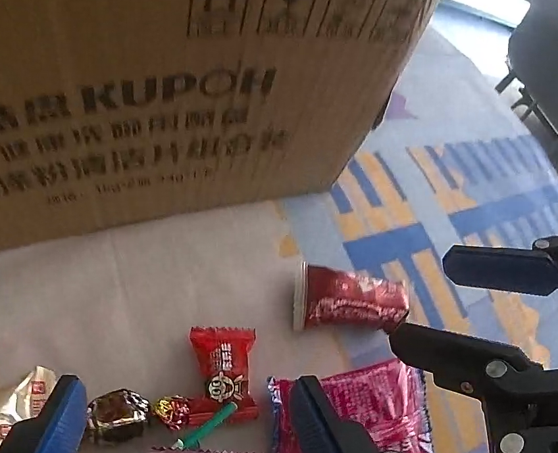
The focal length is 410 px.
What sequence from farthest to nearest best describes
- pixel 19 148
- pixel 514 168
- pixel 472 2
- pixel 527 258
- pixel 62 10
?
1. pixel 472 2
2. pixel 514 168
3. pixel 527 258
4. pixel 19 148
5. pixel 62 10

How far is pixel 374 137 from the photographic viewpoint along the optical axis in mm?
270

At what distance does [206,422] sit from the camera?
0.459 feet

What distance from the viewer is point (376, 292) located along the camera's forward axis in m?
0.185

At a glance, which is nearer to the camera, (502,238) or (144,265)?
(144,265)

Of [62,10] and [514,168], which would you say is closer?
[62,10]

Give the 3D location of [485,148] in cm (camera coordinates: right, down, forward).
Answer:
(17.7, -6.9, 30.8)

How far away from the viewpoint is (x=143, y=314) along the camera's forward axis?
16.9 cm

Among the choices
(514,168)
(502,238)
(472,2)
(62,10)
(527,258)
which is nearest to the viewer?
(62,10)

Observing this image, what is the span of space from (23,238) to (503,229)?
300 millimetres

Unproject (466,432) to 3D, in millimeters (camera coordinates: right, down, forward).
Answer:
(107, 102, 180)

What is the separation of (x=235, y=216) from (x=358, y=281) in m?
0.070

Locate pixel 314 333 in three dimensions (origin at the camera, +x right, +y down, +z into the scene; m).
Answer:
(0.018, 0.049, 0.186)

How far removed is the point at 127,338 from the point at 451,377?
13.2 cm

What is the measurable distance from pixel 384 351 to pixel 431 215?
99 mm

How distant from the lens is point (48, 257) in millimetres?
170

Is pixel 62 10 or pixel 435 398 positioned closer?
pixel 62 10

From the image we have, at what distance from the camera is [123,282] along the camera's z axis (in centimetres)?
17.4

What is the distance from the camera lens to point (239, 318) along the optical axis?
180mm

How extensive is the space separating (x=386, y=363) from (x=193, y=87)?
14.2cm

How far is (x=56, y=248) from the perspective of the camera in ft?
0.567

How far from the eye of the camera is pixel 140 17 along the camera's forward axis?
9.5 cm
